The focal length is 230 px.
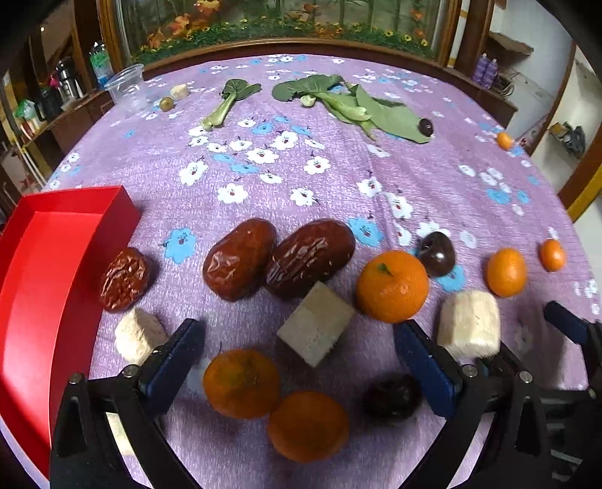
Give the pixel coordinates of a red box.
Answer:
[56,263]

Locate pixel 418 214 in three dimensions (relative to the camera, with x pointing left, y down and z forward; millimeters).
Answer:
(-89, -29, 155)

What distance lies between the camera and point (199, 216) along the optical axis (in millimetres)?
149

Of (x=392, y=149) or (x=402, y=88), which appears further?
(x=402, y=88)

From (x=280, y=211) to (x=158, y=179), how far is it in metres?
0.121

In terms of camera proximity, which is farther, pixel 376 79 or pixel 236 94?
pixel 376 79

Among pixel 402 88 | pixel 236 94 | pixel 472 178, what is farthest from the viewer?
pixel 402 88

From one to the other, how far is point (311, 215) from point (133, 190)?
0.163m

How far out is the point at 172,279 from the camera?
0.412ft

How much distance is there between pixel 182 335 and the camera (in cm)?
8.9

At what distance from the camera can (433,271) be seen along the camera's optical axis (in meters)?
0.122

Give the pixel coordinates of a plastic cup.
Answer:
[127, 88]

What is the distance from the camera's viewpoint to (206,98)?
266mm

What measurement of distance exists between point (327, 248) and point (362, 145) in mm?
135

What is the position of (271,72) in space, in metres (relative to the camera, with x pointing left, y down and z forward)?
(0.052, -0.336, 0.329)

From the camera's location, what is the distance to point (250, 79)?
307mm

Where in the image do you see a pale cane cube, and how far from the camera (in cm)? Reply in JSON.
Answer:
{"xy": [316, 323], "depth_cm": 8.7}

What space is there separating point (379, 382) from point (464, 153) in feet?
0.917

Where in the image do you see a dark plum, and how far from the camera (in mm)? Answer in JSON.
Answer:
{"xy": [391, 396], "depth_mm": 80}

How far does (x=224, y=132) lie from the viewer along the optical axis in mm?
208

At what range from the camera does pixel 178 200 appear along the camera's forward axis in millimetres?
158

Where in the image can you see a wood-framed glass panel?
(282, 22)
